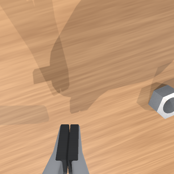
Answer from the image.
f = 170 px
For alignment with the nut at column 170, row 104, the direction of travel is right.
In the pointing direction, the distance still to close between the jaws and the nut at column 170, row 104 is 3.9 cm.
